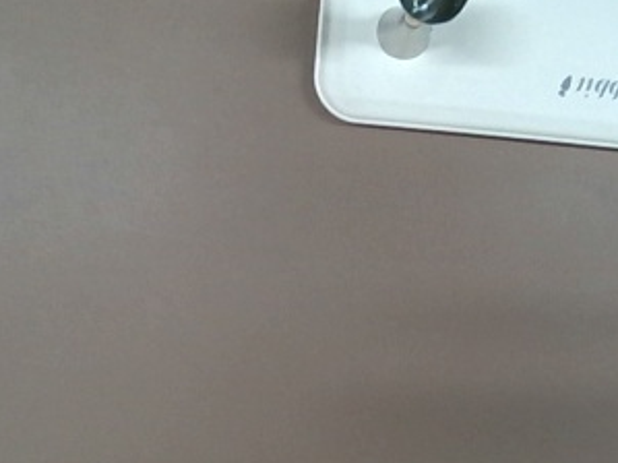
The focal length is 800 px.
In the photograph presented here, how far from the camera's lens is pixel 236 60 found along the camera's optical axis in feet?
1.998

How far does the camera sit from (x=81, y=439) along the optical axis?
0.607m

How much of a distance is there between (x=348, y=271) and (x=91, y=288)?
19.5 cm

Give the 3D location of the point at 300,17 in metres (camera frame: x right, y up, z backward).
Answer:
(-0.006, 0.161, -0.611)

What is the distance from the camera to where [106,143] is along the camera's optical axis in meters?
0.605

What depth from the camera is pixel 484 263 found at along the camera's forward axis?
24.41 inches

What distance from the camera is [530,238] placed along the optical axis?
0.622 meters

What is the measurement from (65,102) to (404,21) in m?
0.259

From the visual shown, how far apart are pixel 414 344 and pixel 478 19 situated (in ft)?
0.831

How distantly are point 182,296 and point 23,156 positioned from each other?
15.8 cm

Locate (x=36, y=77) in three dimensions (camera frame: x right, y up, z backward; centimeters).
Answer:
(-20.3, 11.4, -60.2)

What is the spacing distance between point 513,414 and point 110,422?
313mm

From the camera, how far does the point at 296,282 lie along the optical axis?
613mm

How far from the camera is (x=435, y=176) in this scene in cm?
61.7

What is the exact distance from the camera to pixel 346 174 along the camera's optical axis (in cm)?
61.4

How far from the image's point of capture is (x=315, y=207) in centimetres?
61.3

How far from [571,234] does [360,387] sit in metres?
0.203

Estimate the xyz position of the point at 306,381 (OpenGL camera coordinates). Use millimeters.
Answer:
(-2, -116, -614)
